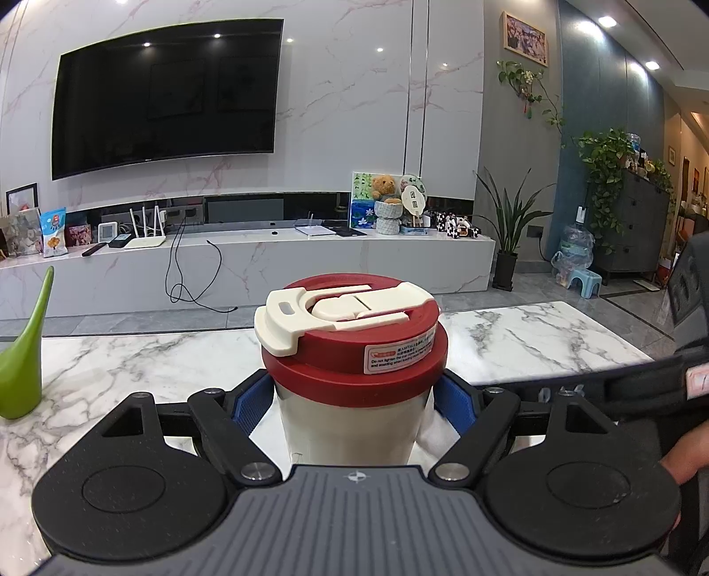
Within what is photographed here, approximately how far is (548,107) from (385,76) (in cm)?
119.2

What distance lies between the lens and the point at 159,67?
1.02 metres

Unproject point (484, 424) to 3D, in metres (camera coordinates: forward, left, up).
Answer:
(0.077, -0.033, -0.033)

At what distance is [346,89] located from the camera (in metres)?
1.39

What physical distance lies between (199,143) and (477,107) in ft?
4.86

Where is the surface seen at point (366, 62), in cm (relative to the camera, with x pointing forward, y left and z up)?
(135.0, -5.0, 116.6)

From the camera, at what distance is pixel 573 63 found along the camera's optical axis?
158.6cm

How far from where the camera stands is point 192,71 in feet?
3.54

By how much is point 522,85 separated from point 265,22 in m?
1.56

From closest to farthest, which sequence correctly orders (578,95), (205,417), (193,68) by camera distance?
(205,417) < (193,68) < (578,95)

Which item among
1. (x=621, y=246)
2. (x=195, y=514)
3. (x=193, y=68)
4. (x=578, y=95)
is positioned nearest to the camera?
(x=195, y=514)

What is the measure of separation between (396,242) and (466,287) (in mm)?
493

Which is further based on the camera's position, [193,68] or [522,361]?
[193,68]

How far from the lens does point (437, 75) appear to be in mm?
1456

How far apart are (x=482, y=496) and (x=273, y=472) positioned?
0.04m

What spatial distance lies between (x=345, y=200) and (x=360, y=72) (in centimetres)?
67.4

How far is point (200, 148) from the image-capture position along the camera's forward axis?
4.065 feet

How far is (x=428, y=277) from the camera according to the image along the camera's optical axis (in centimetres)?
161.6

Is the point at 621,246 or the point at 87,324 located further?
the point at 621,246

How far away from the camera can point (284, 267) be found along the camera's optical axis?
4.618 ft

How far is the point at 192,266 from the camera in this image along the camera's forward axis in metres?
1.28

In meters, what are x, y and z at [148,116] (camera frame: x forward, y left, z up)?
(1.097, 0.925, 0.801)

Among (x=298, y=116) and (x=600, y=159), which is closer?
(x=298, y=116)
